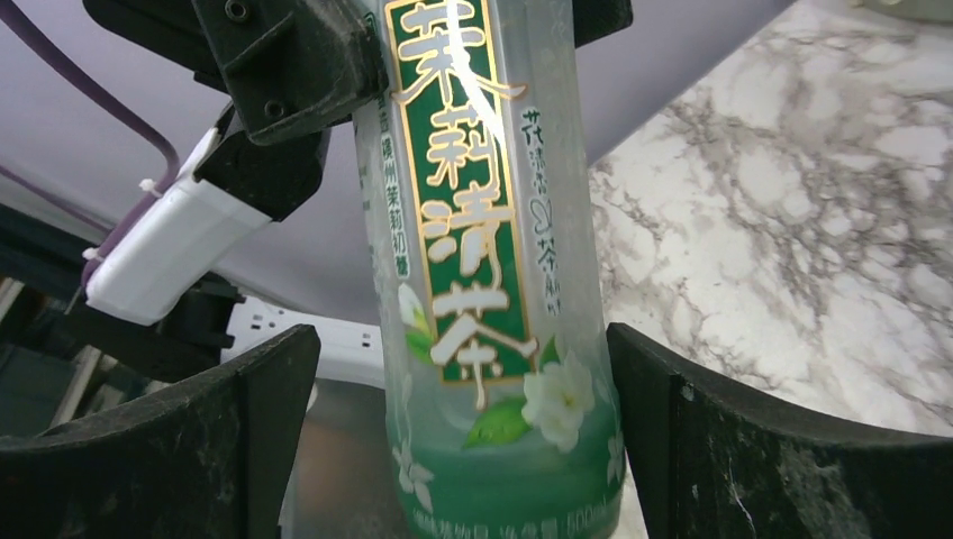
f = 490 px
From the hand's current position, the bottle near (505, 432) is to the right.
